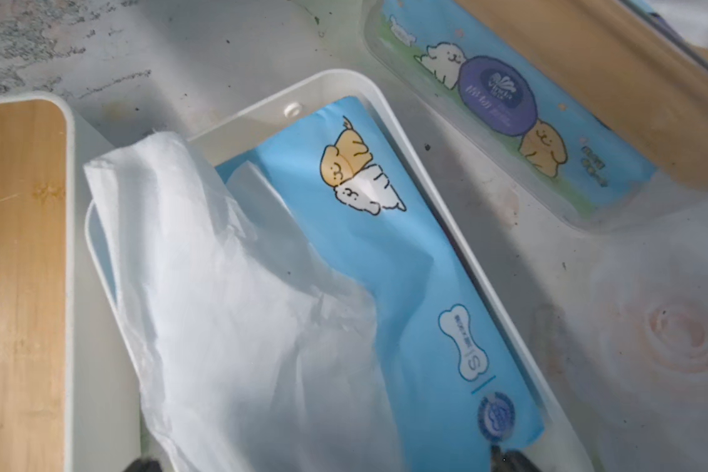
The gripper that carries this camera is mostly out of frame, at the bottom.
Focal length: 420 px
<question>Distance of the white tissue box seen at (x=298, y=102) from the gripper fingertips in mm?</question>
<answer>125</answer>
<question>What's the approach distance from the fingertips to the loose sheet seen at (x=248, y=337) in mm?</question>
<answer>35</answer>
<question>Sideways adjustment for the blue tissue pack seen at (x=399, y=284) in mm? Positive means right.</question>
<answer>+28</answer>
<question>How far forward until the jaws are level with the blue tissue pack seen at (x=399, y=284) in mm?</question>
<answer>60</answer>
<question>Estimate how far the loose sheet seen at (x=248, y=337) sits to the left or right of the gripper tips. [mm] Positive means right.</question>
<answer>-20</answer>
